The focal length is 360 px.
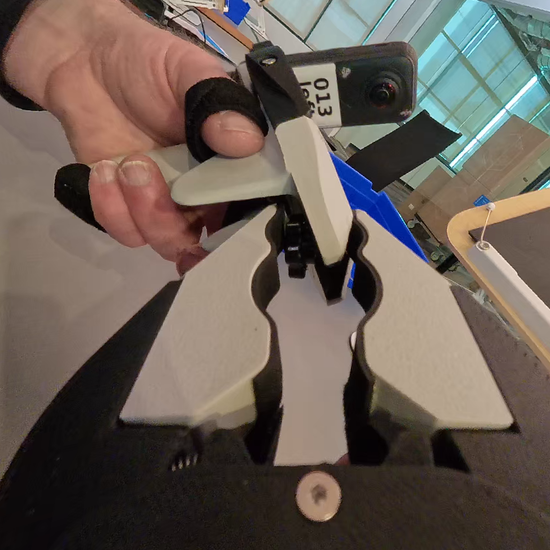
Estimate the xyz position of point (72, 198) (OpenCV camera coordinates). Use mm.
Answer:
(-88, -36, 172)

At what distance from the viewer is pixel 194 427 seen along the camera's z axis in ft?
0.219

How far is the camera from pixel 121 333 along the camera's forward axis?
8.4 centimetres

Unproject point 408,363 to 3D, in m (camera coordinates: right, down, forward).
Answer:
(0.027, 0.017, 0.072)

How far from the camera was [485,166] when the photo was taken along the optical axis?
3.538 meters

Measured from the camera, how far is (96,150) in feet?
0.616

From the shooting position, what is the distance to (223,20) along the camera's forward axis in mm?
1596

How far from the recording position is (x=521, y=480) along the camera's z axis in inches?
2.11

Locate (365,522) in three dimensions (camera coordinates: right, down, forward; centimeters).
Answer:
(1.2, 3.2, 4.9)

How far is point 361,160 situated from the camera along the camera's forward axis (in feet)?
4.833

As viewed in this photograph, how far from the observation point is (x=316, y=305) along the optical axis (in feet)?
1.419

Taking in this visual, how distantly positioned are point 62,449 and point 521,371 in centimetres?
8.3

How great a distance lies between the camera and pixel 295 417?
0.982 ft
